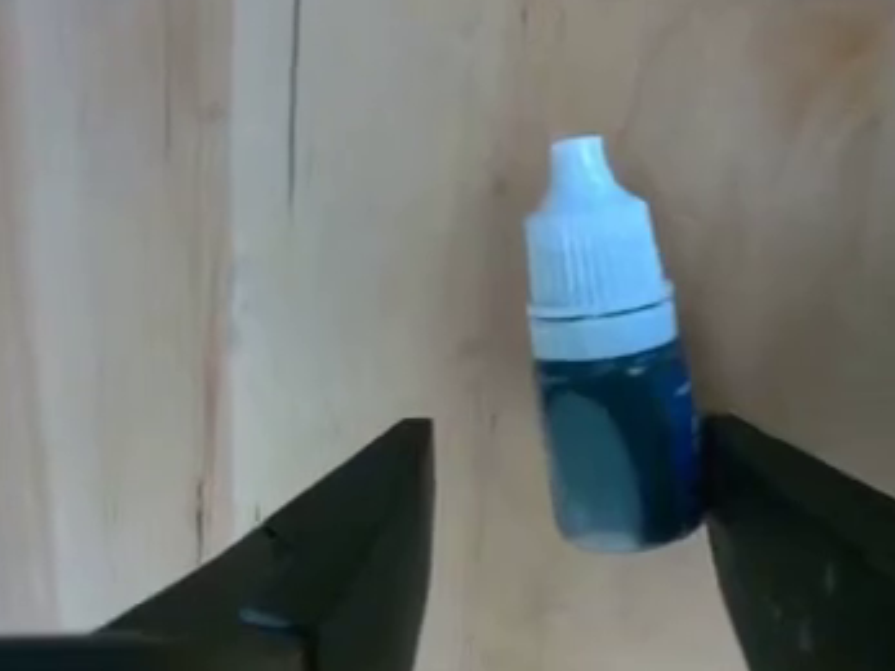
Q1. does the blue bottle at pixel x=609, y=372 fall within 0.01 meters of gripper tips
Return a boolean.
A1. false

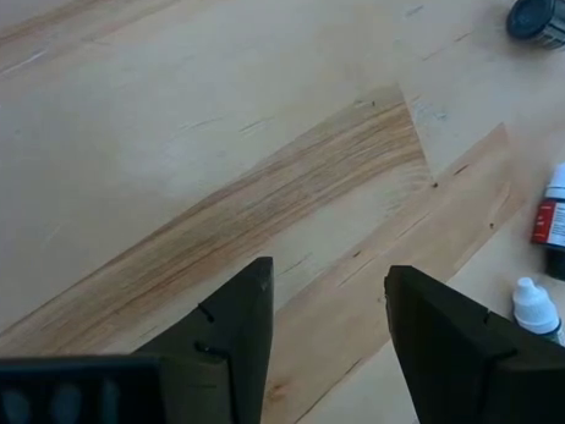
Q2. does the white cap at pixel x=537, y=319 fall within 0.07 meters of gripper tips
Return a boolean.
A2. false

